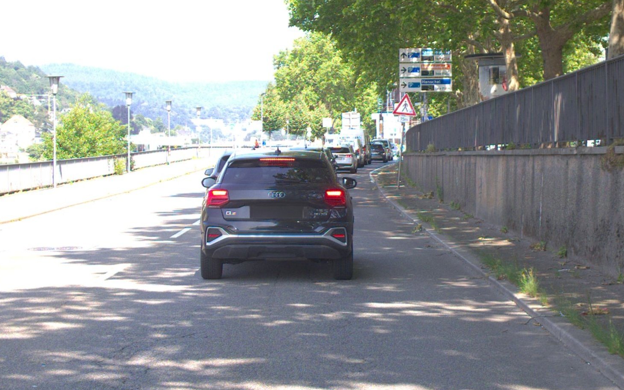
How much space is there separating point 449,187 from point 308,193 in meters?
24.3

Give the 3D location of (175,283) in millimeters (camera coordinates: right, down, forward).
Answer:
(-1546, 997, 16517)

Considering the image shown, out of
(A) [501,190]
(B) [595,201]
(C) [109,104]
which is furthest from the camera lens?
(C) [109,104]

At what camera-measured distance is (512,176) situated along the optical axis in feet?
85.5

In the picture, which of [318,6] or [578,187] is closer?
[578,187]

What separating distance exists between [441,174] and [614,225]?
26960mm

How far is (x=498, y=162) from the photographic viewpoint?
28.3 meters

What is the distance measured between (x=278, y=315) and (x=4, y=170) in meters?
33.7

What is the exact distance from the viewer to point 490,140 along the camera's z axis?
31.4 metres

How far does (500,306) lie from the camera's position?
1429 cm

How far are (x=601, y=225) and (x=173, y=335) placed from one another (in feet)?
23.2

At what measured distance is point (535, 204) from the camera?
23049mm

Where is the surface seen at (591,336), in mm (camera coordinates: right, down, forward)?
(2184, 1095, 11392)

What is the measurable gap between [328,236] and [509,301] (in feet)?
7.98

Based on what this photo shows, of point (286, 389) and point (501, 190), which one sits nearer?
point (286, 389)

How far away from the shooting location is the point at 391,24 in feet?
172

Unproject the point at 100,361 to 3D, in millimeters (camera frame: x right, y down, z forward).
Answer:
(-1526, 1195, 10553)

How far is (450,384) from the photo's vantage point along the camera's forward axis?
31.4 ft

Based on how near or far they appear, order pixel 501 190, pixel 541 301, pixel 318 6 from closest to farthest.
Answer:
1. pixel 541 301
2. pixel 501 190
3. pixel 318 6

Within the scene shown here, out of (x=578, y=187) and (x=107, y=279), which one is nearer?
(x=107, y=279)

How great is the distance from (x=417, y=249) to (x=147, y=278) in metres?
6.27

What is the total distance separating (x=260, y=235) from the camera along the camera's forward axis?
53.3ft

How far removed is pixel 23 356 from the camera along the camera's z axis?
10840 mm
